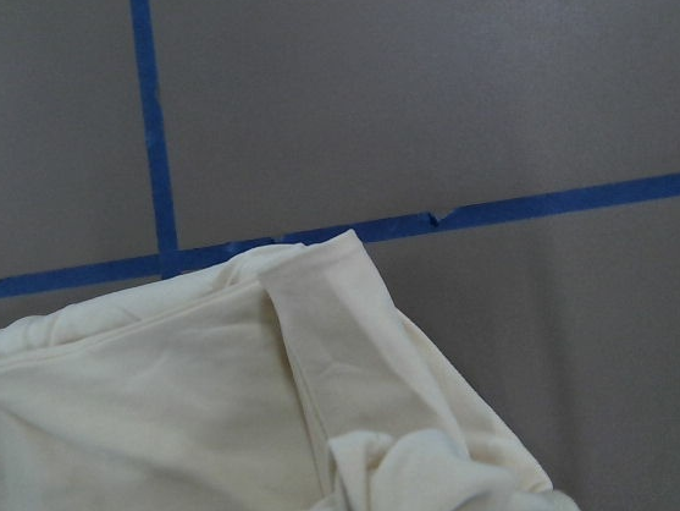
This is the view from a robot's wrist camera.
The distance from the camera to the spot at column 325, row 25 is 27 centimeters.
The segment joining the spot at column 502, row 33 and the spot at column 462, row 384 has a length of 16 centimeters.
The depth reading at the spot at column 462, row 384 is 24 centimeters.
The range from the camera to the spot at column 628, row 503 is 24 centimeters.
